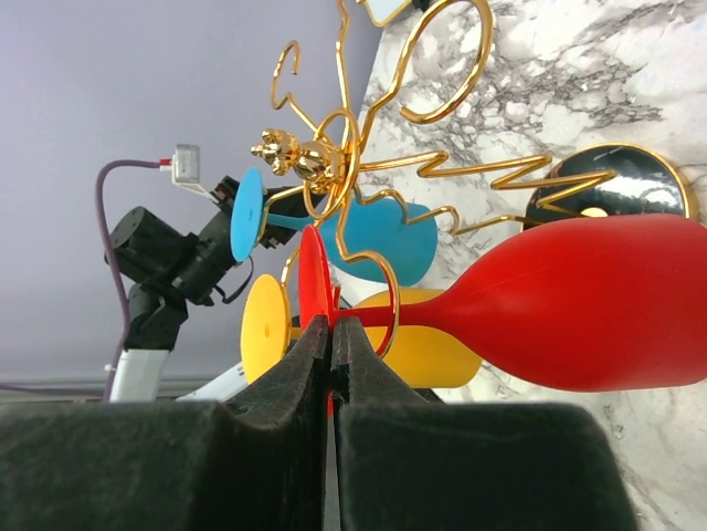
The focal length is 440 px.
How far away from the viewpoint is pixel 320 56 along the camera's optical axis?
793mm

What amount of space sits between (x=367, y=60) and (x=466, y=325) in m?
0.79

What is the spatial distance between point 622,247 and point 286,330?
17.8 centimetres

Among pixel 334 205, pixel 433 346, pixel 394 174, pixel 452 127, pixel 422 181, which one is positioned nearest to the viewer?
pixel 334 205

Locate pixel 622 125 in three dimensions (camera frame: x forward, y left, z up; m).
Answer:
(0.401, -0.249, 0.132)

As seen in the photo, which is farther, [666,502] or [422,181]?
[422,181]

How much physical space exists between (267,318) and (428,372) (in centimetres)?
12.6

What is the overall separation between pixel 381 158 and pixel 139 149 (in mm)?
405

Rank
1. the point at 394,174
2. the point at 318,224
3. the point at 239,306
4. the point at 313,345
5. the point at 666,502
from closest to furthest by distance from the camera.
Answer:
the point at 313,345 → the point at 318,224 → the point at 666,502 → the point at 394,174 → the point at 239,306

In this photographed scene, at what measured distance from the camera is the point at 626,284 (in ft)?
0.50

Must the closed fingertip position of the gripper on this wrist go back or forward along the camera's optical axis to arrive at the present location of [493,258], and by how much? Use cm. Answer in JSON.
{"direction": "forward", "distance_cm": 2.4}

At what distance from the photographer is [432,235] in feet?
1.29

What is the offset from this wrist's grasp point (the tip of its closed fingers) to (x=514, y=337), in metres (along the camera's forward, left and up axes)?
(0.010, -0.065, -0.008)

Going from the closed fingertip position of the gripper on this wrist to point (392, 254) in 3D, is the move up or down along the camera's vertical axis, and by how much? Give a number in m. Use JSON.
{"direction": "up", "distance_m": 0.029}

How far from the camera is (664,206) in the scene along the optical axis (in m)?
0.35

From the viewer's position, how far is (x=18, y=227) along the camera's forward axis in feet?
2.25

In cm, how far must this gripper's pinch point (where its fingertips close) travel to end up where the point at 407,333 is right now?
16.9

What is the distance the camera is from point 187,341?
0.90 metres

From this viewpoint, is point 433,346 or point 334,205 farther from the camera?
point 433,346

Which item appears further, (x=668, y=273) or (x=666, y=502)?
(x=666, y=502)

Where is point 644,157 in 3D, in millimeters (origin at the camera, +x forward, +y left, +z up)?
(362, -244, 92)

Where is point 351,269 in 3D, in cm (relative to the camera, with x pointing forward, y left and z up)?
(39.8, 0.3, -0.2)

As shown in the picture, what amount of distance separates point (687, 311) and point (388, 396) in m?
0.14

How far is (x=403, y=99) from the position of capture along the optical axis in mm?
707

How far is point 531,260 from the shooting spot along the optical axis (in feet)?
0.54

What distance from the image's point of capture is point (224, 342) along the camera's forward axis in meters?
0.94

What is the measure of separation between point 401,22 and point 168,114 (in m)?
0.42
